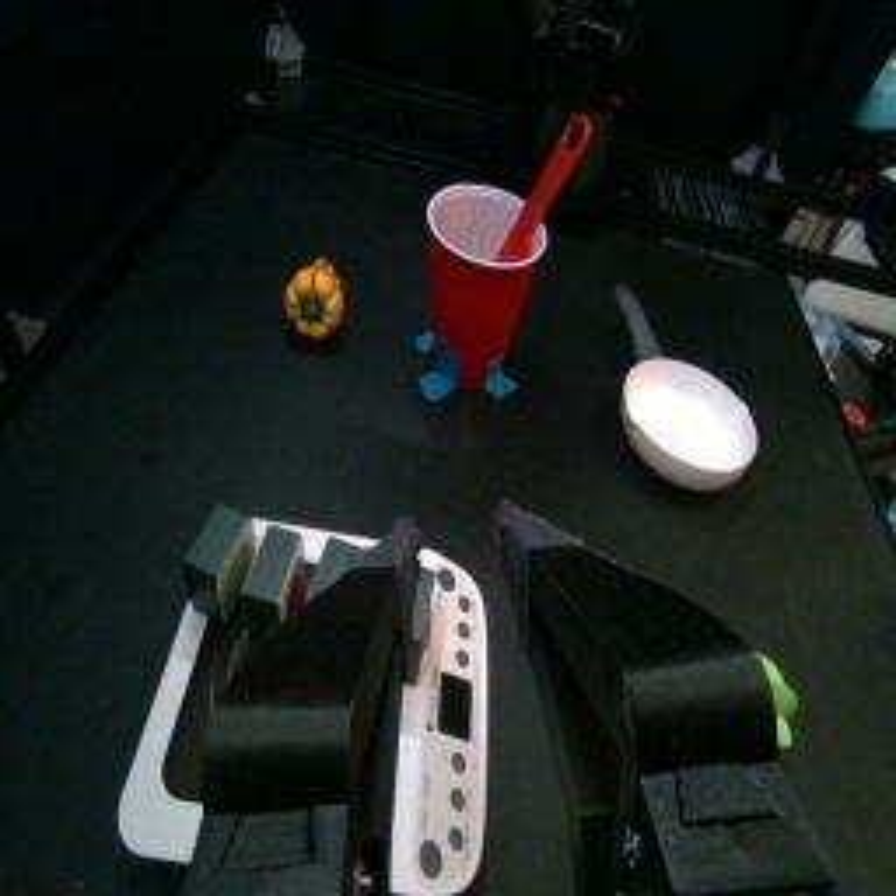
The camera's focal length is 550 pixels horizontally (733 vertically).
<question>Before the grasp: does the small yellow-orange toy fit within a 8 centimetres grip aperture?</question>
<answer>Yep</answer>
<question>Say the depth of the white stove. Answer in cm.</question>
<answer>Approx. 30.0 centimetres</answer>
<question>Where along the depth axis is the small yellow-orange toy, counting from the camera in cm?</question>
<answer>Approx. 49.6 centimetres</answer>
